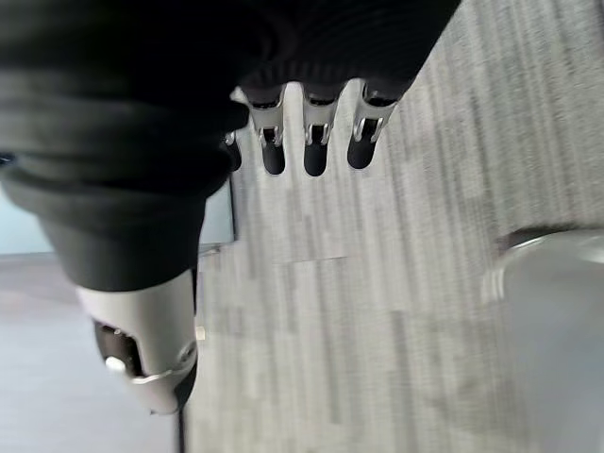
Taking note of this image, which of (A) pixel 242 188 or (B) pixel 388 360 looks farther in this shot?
(A) pixel 242 188

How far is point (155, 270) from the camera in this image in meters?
0.06

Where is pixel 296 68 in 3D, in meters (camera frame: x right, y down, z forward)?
(0.002, -0.043, 0.075)

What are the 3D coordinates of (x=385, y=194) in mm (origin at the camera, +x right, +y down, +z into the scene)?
(221, -104, 673)

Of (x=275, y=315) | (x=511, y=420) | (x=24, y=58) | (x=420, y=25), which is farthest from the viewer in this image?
(x=275, y=315)

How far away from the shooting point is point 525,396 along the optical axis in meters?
0.52

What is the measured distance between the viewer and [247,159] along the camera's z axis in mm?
1027

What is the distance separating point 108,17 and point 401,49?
2.53 inches

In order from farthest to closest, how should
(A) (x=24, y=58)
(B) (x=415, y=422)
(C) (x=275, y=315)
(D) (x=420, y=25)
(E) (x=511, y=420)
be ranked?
(C) (x=275, y=315), (B) (x=415, y=422), (E) (x=511, y=420), (D) (x=420, y=25), (A) (x=24, y=58)

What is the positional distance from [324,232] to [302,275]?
15.6 cm

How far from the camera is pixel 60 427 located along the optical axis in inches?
41.08

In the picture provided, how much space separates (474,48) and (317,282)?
61.2cm

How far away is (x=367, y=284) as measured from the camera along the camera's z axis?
729 millimetres

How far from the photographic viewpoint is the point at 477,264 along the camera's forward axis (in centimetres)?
55.7

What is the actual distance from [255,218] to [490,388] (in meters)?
0.76

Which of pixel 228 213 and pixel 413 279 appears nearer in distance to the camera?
pixel 413 279

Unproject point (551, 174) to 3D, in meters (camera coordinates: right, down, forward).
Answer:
(0.423, -0.107, 0.477)

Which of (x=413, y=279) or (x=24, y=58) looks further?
(x=413, y=279)

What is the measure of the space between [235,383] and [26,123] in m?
1.29

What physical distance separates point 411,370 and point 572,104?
1.861 feet

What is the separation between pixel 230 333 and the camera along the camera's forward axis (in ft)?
3.88

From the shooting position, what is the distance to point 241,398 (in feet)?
3.83

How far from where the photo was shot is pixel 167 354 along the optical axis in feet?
0.26
